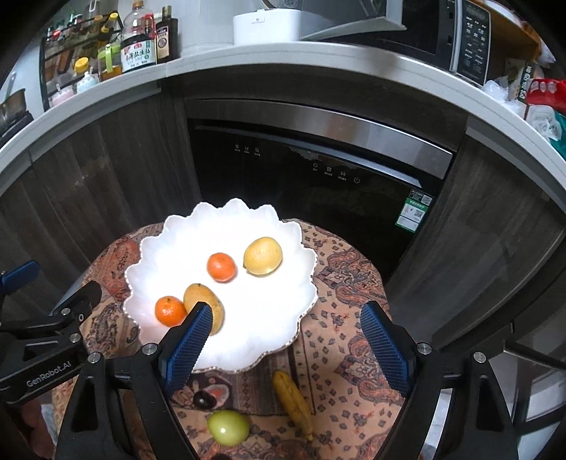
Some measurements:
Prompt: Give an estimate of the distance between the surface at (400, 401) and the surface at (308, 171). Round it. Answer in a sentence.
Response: The real-world distance between the surface at (400, 401) and the surface at (308, 171) is approximately 43 cm.

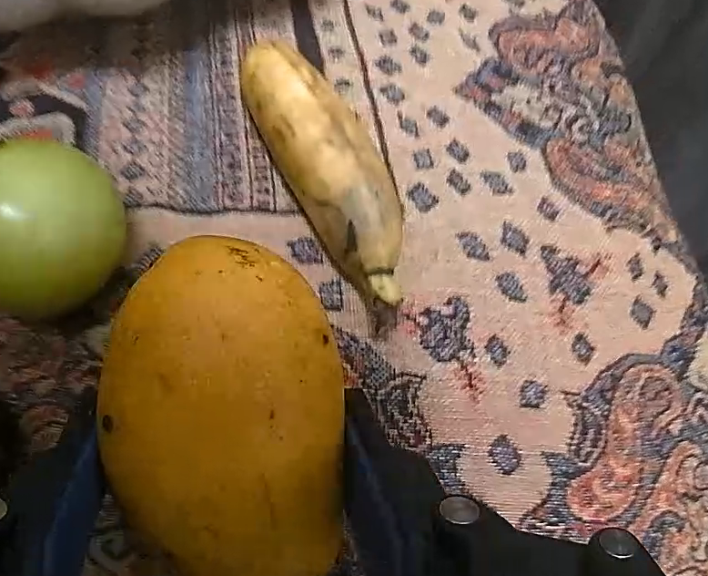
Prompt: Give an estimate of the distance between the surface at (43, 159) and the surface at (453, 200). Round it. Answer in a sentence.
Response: The real-world distance between the surface at (43, 159) and the surface at (453, 200) is approximately 13 cm.

